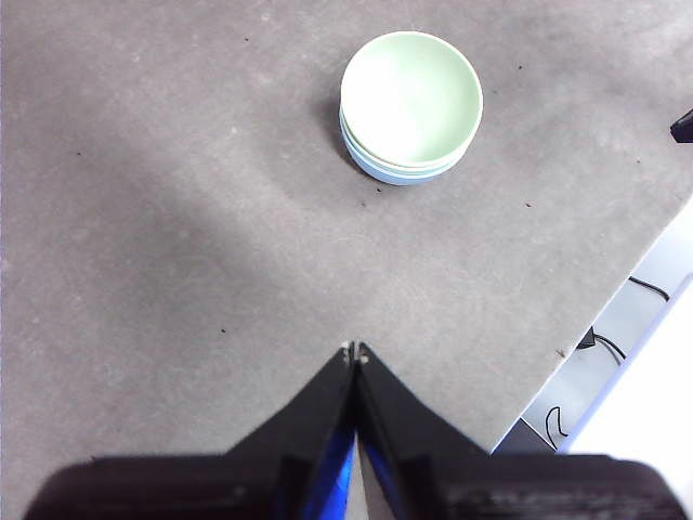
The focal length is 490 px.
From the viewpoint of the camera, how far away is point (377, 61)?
0.517m

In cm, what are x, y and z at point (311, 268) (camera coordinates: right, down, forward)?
(-4.3, 0.7, 49.2)

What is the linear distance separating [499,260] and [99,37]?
1.677 feet

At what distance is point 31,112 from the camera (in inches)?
20.50

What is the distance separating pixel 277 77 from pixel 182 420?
1.250 ft

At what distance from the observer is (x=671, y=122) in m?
0.599

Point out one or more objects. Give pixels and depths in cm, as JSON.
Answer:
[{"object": "stacked bowls", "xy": [412, 106], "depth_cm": 53.4}]

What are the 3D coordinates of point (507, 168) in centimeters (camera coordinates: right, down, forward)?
(17.2, -10.4, 55.5)

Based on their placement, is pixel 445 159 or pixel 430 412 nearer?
pixel 430 412

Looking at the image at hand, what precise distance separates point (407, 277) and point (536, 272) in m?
0.138

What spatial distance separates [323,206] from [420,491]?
465mm

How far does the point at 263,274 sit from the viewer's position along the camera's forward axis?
1.591 ft

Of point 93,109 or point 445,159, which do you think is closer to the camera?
point 445,159

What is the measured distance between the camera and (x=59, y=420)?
0.426 meters

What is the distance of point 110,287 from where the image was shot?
0.468 metres

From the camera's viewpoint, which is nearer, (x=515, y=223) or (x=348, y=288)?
(x=348, y=288)

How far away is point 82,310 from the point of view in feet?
1.504

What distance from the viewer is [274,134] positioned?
21.28 inches
